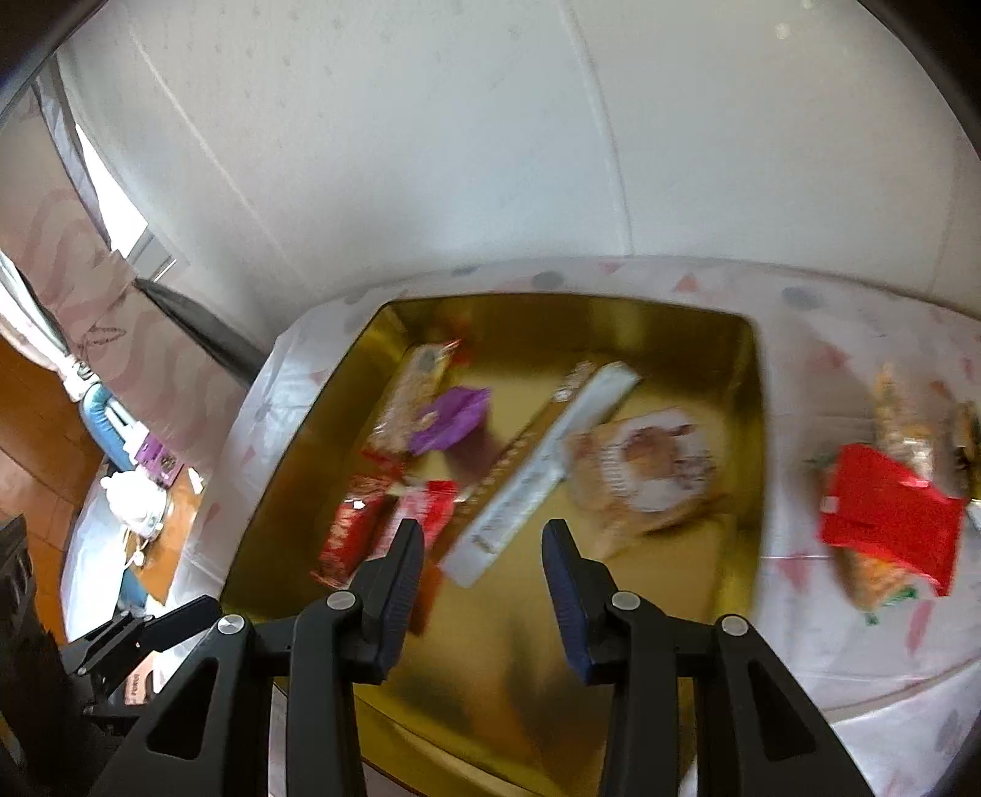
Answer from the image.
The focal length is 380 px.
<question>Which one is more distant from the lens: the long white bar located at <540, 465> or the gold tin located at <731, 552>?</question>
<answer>the long white bar</answer>
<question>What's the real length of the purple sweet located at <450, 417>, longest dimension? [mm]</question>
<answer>64 mm</answer>
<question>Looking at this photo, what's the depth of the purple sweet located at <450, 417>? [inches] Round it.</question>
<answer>9 in</answer>
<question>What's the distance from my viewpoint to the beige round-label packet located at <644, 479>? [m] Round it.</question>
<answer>0.18 m</answer>
